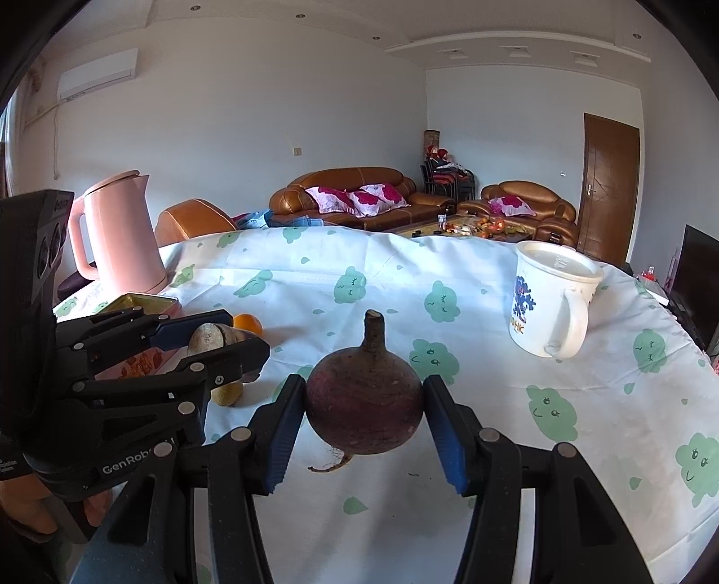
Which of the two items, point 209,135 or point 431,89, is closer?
point 209,135

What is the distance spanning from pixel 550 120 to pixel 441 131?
1839 millimetres

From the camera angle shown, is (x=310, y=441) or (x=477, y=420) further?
(x=310, y=441)

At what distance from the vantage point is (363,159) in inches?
127.89

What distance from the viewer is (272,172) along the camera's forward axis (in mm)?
2504

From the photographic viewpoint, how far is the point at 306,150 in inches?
105.23

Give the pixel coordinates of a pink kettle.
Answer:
(119,238)

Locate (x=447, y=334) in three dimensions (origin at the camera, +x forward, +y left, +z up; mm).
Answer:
(277, -87, -25)

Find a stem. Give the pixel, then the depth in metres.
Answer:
(374, 332), 0.108 metres

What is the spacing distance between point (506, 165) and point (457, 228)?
252.8 centimetres

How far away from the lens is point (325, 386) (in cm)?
10.2

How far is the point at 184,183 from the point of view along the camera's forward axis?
1908 millimetres

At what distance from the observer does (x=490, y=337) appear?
27.0 centimetres

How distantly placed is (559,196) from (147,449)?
428.5 centimetres

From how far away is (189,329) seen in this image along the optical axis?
0.478ft

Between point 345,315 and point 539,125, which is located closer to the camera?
point 345,315

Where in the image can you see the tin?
(144, 302)

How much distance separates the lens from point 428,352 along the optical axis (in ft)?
0.823

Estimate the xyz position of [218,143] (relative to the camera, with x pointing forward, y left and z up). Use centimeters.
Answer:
(198.5, 135.7, 156.0)

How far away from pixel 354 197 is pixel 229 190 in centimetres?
125.0
